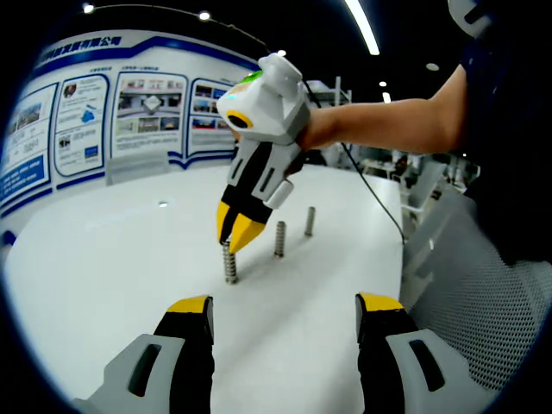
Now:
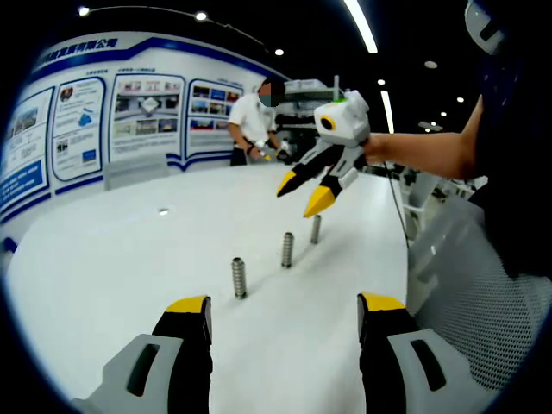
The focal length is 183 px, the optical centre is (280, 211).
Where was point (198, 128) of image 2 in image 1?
[200, 127]
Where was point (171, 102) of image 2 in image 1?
[173, 100]
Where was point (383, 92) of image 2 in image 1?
[385, 94]
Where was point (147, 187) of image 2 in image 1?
[148, 183]
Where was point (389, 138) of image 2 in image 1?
moved
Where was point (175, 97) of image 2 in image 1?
[178, 95]
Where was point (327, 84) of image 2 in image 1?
[329, 85]
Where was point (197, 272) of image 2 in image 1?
[191, 259]
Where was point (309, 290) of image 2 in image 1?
[300, 279]
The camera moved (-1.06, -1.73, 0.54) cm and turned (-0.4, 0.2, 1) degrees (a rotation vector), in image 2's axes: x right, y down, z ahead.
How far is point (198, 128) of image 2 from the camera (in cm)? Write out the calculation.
Match in image 1: (200, 127)
Lens distortion: too large to triangulate
Depth by eye ≈ 206.9 cm
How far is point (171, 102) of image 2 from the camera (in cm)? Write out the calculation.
Match in image 1: (173, 100)
Lens distortion: too large to triangulate
Depth by eye ≈ 161.5 cm
